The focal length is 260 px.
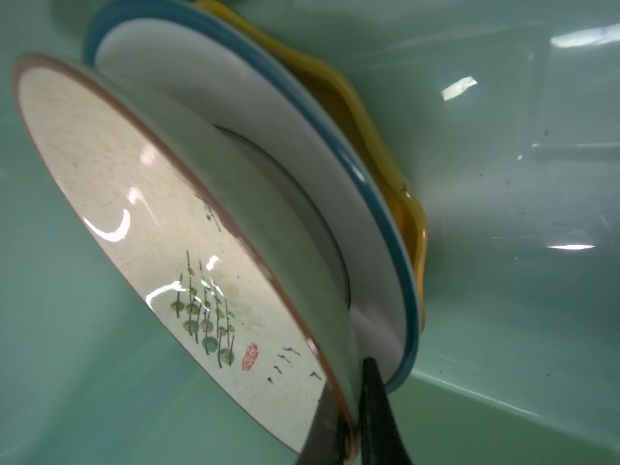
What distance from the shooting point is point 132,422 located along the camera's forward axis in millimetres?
191

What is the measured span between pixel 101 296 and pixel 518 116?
243 millimetres

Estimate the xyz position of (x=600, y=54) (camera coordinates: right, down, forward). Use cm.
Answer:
(7.9, -4.5, 6.0)

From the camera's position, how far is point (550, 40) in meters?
0.064

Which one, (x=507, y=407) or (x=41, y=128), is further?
(x=507, y=407)

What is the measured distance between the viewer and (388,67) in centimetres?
9.0

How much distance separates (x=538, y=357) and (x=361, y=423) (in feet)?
0.342

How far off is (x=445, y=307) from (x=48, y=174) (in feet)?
0.712

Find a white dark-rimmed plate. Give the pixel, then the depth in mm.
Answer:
(196,80), 81 mm

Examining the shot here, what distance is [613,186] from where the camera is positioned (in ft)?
0.233

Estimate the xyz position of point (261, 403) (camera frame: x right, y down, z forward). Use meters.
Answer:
(-0.027, 0.092, 0.156)

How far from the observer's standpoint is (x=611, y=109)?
2.50 inches

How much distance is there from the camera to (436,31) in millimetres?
78

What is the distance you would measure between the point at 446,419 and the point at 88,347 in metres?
0.229

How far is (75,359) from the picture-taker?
186mm

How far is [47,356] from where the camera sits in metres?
0.176

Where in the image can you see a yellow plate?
(357,113)

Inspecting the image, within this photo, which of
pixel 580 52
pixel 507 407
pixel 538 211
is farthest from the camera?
pixel 507 407

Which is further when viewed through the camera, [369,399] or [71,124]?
[71,124]
